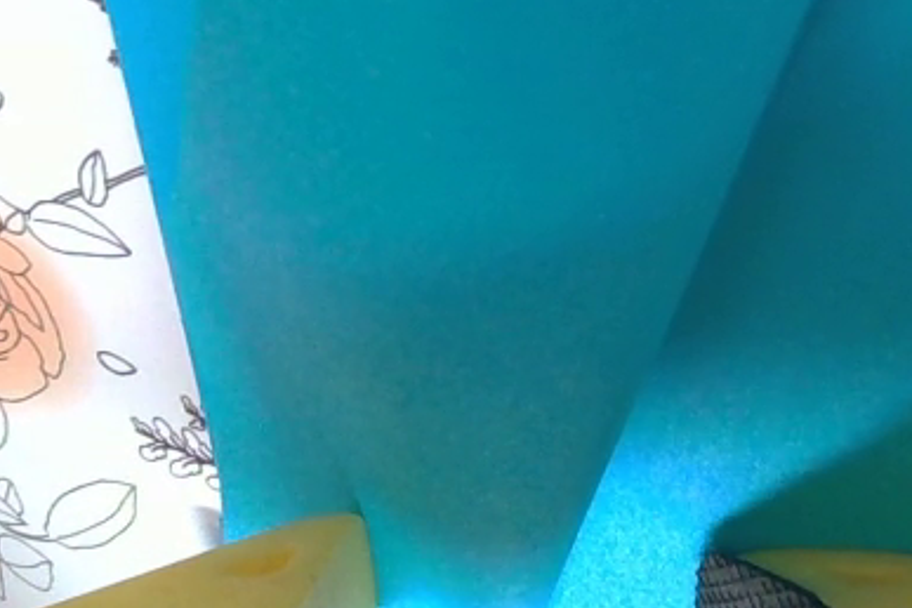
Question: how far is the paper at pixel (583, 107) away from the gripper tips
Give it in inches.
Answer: 1.9 in

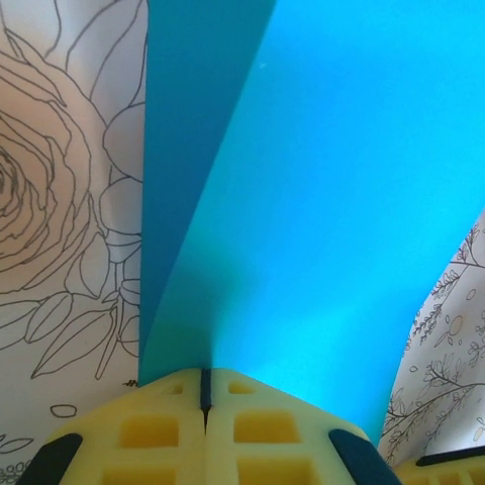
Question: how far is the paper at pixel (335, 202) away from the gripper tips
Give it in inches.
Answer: 2.2 in

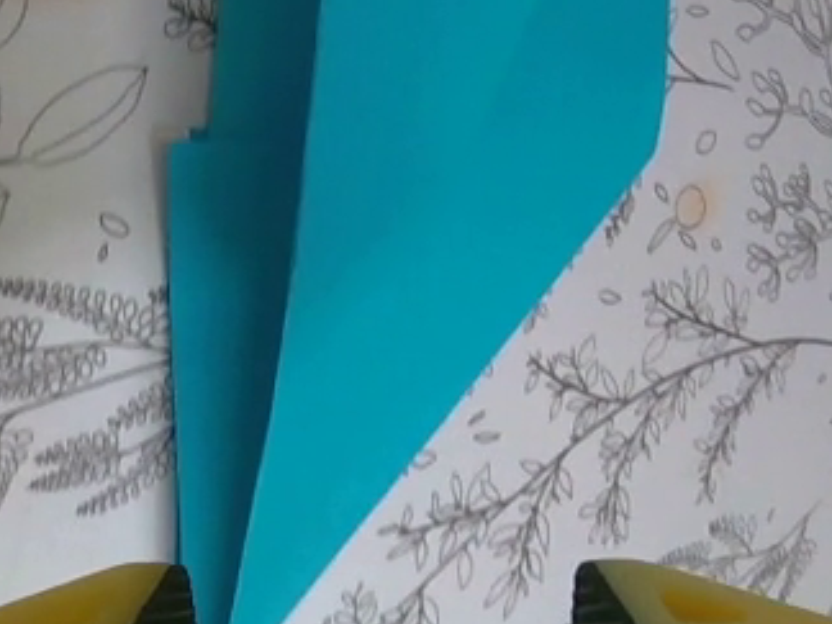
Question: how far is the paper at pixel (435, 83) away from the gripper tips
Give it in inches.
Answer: 3.3 in

